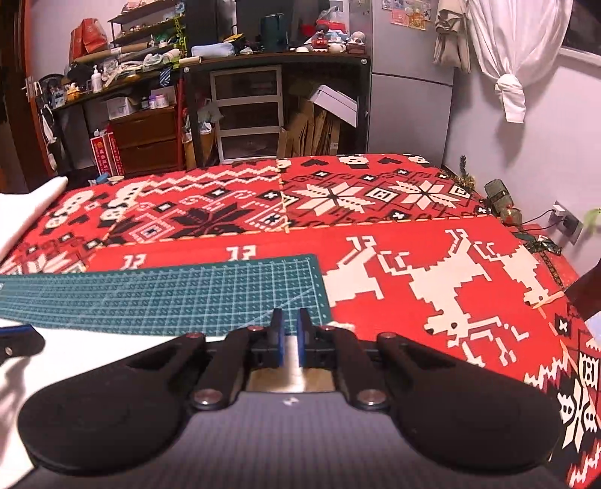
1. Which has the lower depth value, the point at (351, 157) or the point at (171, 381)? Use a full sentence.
The point at (351, 157) and the point at (171, 381) differ in depth, and the closer of them is the point at (171, 381).
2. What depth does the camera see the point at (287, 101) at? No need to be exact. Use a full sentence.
Measured from the camera, the point at (287, 101) is 1574 mm away.
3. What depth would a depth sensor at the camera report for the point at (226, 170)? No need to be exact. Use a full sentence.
The estimated depth of the point at (226, 170) from the camera is 422 mm.
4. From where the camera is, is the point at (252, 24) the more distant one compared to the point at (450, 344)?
Yes
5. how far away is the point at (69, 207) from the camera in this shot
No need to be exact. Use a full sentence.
The z-distance from the camera to the point at (69, 207) is 367 mm.
